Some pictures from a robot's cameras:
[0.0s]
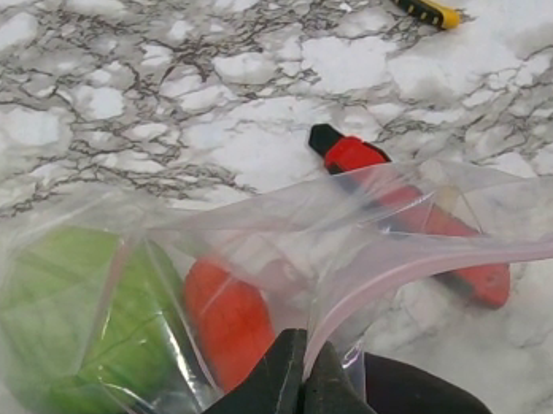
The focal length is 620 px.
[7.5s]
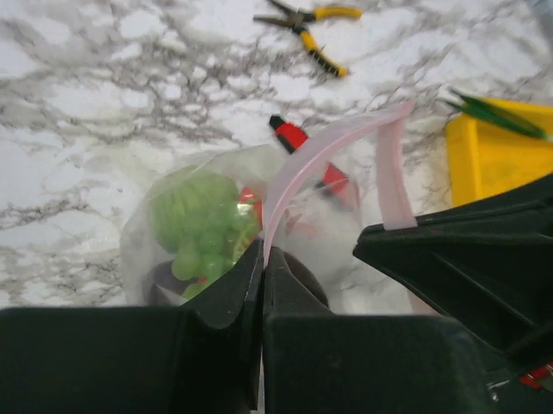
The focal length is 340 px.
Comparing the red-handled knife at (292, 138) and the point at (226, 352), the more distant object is the red-handled knife at (292, 138).
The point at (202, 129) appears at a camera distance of four hundred twenty-four millimetres.
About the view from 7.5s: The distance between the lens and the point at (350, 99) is four hundred eighty-two millimetres.
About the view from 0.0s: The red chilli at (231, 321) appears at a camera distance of two hundred eighty millimetres.
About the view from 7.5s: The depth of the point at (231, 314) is seventy-two millimetres.
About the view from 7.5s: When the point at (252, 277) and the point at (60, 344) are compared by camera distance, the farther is the point at (252, 277).
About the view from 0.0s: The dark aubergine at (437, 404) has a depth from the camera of two hundred twenty-one millimetres.
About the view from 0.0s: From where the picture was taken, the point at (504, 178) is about four hundred six millimetres away.
